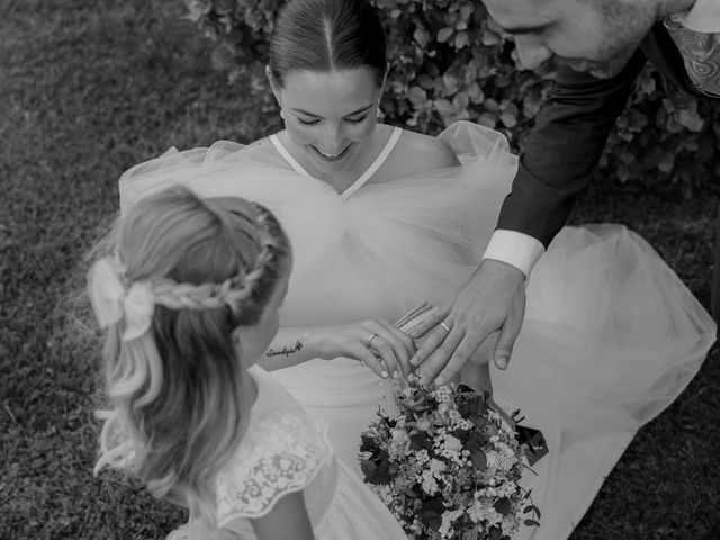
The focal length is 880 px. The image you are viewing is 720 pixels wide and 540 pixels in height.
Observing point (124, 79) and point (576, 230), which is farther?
point (124, 79)

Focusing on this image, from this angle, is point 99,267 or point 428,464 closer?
point 99,267

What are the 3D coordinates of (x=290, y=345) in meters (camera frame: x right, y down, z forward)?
(-0.21, 0.23, 2.69)

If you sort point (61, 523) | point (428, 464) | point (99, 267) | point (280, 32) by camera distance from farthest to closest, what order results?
point (61, 523) > point (280, 32) > point (428, 464) > point (99, 267)

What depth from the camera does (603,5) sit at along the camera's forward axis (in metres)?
2.14

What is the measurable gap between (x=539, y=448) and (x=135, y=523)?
1517 millimetres

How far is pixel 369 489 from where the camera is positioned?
2561 mm

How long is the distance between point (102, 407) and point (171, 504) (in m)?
0.58

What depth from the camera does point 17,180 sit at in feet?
15.7

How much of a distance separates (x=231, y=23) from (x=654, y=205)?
7.90 ft

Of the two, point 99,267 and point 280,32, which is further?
point 280,32

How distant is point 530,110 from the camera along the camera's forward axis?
4.30 m

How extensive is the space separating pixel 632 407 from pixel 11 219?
317cm

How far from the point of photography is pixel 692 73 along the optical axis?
2471 mm

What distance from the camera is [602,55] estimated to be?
224 centimetres

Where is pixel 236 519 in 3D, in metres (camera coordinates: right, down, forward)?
(-0.31, 0.62, 2.20)

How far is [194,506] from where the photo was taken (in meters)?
2.17

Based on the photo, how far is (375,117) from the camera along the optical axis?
2.81 meters

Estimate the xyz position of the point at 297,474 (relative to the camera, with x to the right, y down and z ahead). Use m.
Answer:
(-0.14, 0.46, 2.00)

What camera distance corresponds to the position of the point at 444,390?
2383 millimetres

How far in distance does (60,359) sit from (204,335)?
2240 millimetres

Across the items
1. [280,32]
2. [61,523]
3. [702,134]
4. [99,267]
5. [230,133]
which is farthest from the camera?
[230,133]

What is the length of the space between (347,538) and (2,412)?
188 cm
